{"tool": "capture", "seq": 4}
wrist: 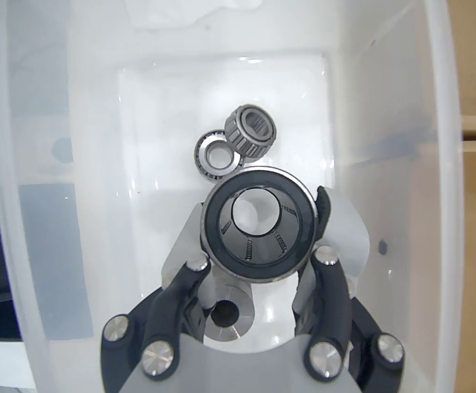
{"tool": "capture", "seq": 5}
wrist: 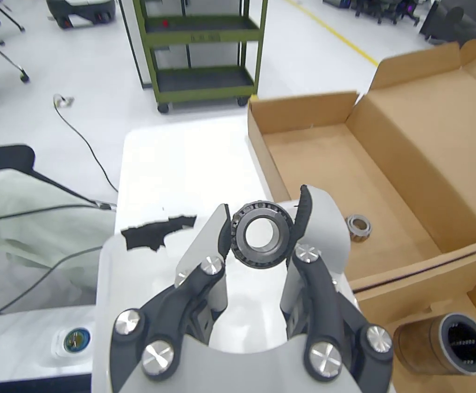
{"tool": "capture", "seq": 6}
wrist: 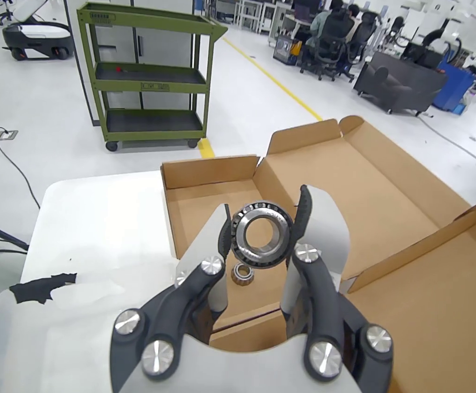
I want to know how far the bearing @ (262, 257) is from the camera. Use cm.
Close to 11.7 centimetres.

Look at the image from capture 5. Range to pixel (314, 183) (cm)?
Pixel (314, 183) sits about 34.8 centimetres away.

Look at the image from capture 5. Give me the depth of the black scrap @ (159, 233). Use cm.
The depth is 20.7 centimetres.

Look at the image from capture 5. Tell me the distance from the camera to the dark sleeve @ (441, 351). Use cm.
About 15.5 centimetres.

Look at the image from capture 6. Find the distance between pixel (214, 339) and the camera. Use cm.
24.0 centimetres.

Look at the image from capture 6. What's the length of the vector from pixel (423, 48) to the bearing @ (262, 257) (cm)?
~352.8 centimetres

